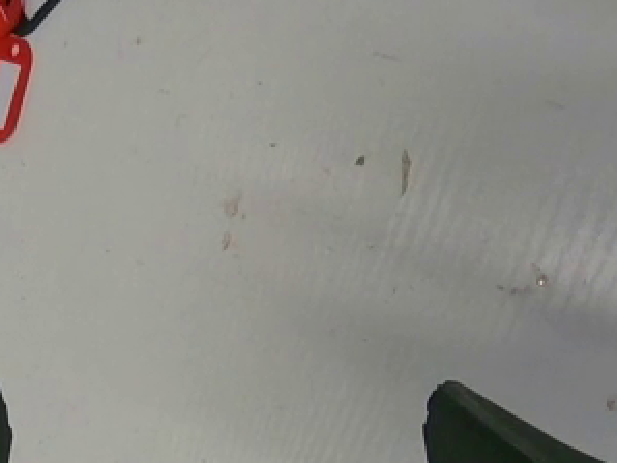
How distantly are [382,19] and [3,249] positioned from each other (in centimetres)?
19.5

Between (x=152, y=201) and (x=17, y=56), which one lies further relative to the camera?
(x=17, y=56)

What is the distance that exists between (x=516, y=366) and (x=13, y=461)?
22.7 cm

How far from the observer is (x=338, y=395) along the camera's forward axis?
28.5 cm

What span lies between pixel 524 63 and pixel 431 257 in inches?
2.65

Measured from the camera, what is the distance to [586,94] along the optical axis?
0.844ft

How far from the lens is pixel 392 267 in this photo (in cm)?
27.9

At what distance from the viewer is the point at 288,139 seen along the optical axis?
298 millimetres

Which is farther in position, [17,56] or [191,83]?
[17,56]

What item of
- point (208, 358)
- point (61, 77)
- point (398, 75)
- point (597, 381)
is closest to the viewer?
point (597, 381)

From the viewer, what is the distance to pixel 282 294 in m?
0.296

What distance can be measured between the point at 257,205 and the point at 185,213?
0.106 ft

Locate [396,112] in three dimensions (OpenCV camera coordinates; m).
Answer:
(0.029, -0.040, 0.282)

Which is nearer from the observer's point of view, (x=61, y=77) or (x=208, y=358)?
(x=208, y=358)

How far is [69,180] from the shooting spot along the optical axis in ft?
1.118

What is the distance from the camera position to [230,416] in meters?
0.302

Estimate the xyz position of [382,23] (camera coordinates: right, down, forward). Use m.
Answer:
(0.024, -0.070, 0.286)

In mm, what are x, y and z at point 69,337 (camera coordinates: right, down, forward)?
(-103, 46, 337)

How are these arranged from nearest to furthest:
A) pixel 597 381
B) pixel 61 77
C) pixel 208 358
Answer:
1. pixel 597 381
2. pixel 208 358
3. pixel 61 77

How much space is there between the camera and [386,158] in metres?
0.282

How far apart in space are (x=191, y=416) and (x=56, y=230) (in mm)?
102

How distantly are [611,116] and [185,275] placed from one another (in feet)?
0.523

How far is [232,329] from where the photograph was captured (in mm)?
304
